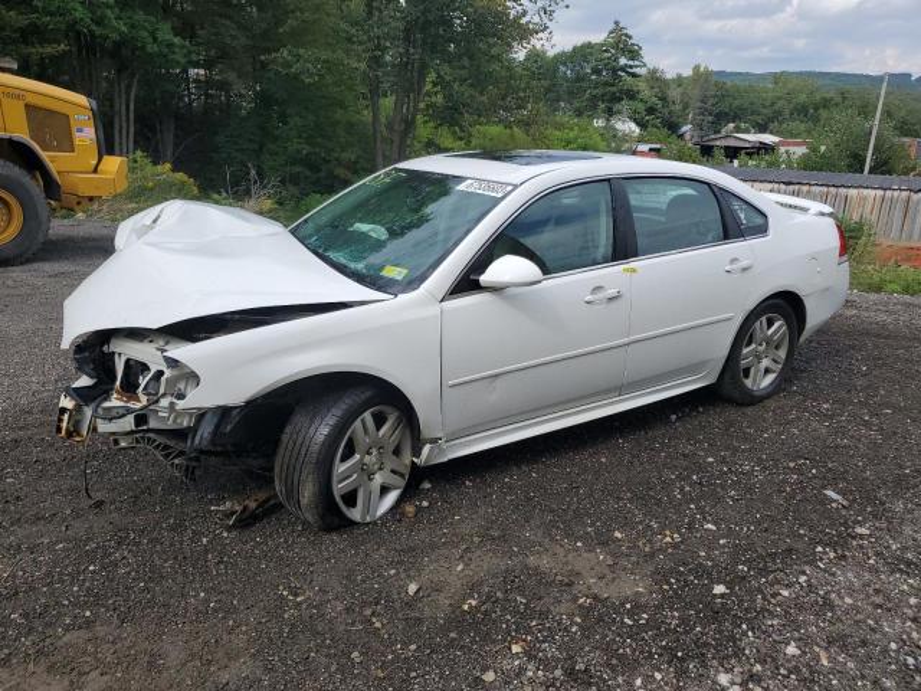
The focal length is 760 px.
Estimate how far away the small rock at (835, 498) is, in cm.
380.5
